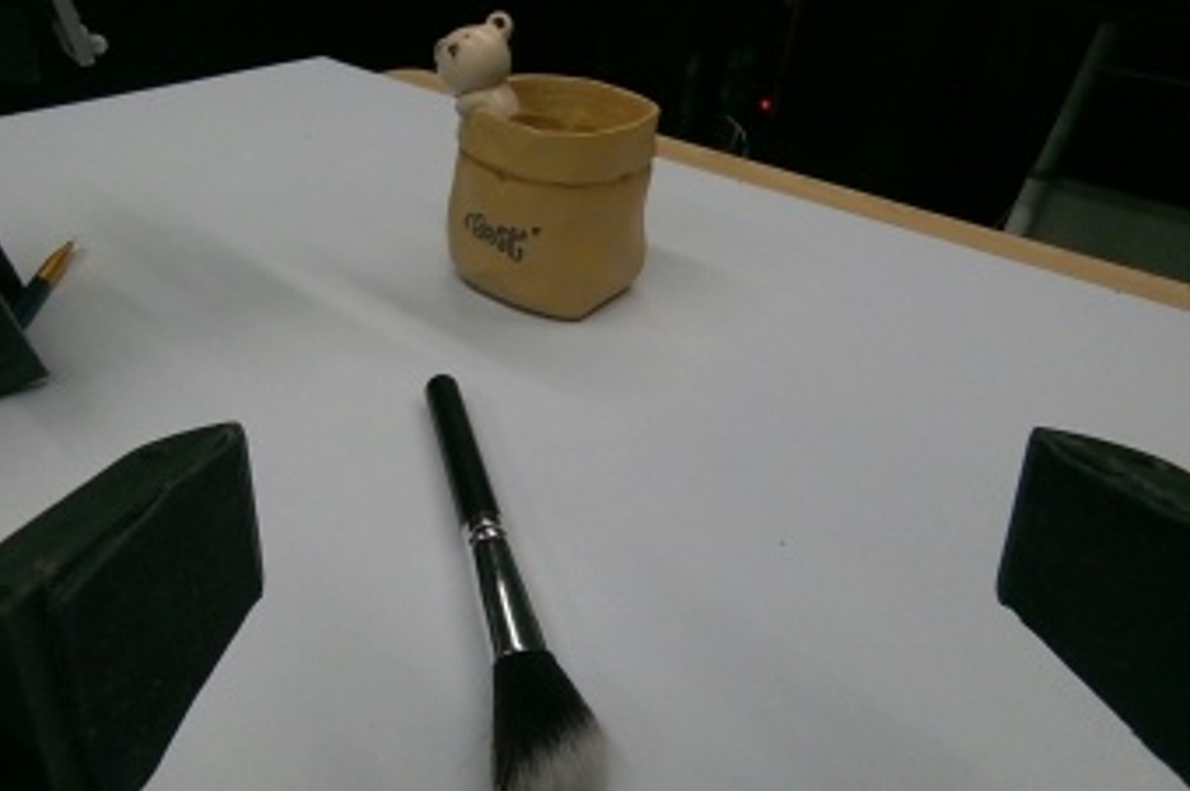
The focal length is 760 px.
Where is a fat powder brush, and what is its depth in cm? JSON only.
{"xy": [495, 579], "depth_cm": 18.9}
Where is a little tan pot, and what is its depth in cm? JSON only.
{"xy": [554, 194], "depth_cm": 27.9}
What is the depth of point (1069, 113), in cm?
134.2
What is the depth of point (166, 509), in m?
0.07
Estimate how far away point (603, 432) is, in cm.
25.5
